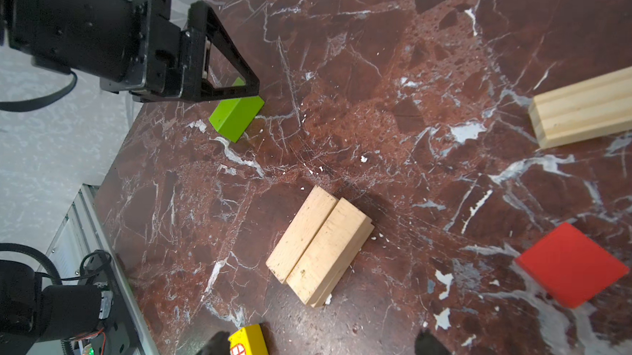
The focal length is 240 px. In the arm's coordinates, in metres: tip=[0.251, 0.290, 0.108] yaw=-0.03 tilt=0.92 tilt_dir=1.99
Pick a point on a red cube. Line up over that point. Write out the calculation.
Red cube: at (573, 267)
Spot straight below the gripper: (385, 320)
Offset right in the picture: about 0.103 m
Offset up in the picture: about 0.027 m
Picture right, in the arm's axes = (cos(yaw), sin(yaw)) = (cos(-0.03), sin(-0.03)) = (1.000, -0.030)
Picture up, in the arm's axes = (-sin(yaw), cos(yaw)) = (0.030, 1.000)
Move = offset right * picture right + offset up * picture up = 0.103 * (1.000, -0.030) + 0.027 * (0.030, 1.000) = (0.104, 0.024) m
Target = tip + move = (0.251, 0.290) + (0.104, 0.024) = (0.355, 0.314) m
Distance to move = sqrt(0.104^2 + 0.024^2) = 0.107 m
Already lined up (within 0.02 m)? 0.107 >= 0.02, so no
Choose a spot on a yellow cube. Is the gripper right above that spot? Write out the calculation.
Yellow cube: at (247, 345)
Spot straight below the gripper: (385, 320)
Offset right in the picture: about -0.111 m
Offset up in the picture: about -0.020 m
Picture right, in the arm's axes = (cos(yaw), sin(yaw)) = (cos(-0.03), sin(-0.03)) = (1.000, -0.030)
Picture up, in the arm's axes = (-sin(yaw), cos(yaw)) = (0.030, 1.000)
Move = offset right * picture right + offset up * picture up = -0.111 * (1.000, -0.030) + (-0.020) * (0.030, 1.000) = (-0.112, -0.017) m
Target = tip + move = (0.251, 0.290) + (-0.112, -0.017) = (0.139, 0.273) m
Distance to move = sqrt((-0.112)^2 + (-0.017)^2) = 0.113 m
Lined up (within 0.02 m)? 0.113 >= 0.02, so no
